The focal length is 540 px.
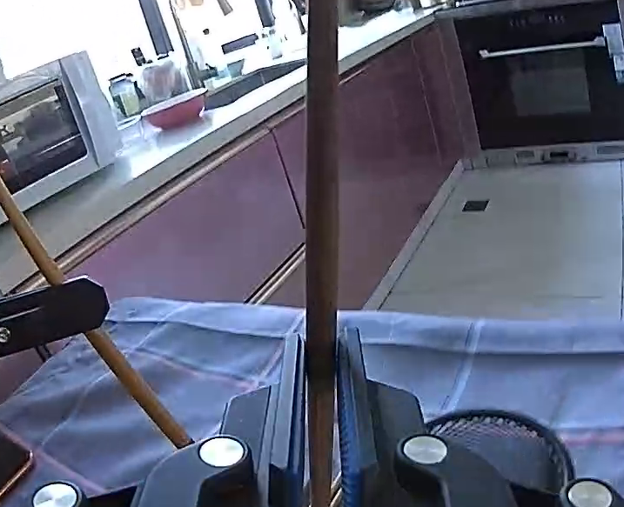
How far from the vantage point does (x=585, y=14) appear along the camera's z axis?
1.847 meters

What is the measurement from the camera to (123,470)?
38.3 centimetres

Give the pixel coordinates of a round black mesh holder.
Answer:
(487, 435)

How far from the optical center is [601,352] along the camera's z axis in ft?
1.096

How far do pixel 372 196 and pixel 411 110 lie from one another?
1.723 ft

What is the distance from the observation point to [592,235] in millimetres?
1717

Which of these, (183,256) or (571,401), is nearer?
(571,401)

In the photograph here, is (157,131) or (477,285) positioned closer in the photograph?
(157,131)

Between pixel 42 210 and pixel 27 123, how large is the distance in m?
0.163

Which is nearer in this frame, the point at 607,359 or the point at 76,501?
the point at 76,501

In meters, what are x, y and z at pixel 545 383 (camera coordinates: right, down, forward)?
(0.160, 0.092, 0.338)

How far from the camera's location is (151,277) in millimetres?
914

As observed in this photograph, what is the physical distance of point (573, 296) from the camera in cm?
149.4

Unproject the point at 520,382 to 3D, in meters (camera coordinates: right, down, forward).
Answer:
(0.146, 0.092, 0.349)

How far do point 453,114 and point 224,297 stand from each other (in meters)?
1.723

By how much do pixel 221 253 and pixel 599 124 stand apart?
6.093ft

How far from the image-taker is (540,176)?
2.222 meters

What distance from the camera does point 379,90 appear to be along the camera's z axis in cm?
173.9
